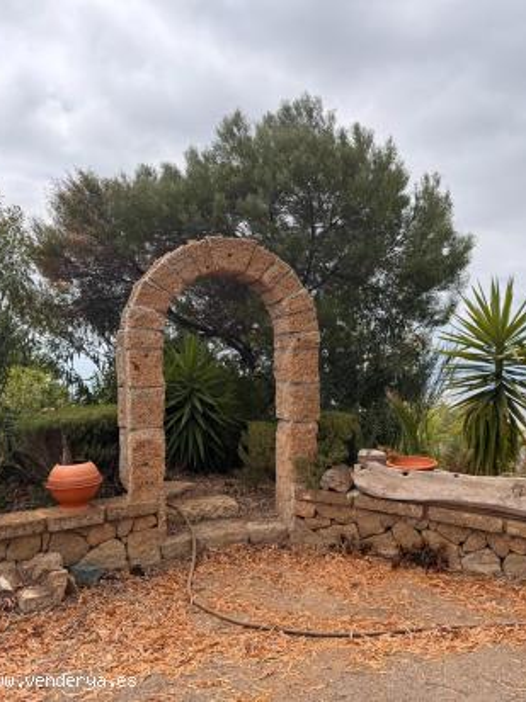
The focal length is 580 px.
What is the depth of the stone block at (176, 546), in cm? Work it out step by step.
Edges: (161, 547), (190, 546)
Real size ≈ 27.9 cm
Apparent size = √((190 - 161)² + (547 - 546)²) = 29 px
Depth = focal length × real size / apparent size = 580 × 27.9 / 29 = 558.0 cm
